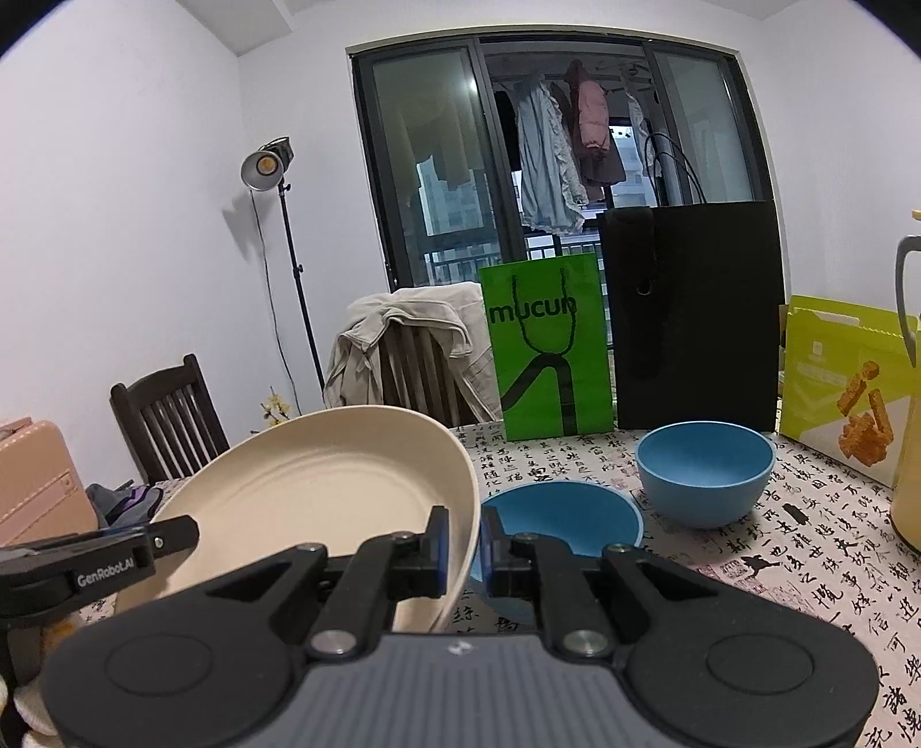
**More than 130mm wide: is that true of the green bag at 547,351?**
yes

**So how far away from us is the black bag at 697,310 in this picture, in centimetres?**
53.1cm

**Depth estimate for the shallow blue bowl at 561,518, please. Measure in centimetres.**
39.1cm

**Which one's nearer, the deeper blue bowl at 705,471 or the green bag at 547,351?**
the deeper blue bowl

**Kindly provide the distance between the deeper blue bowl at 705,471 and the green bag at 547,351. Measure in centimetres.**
29.6cm

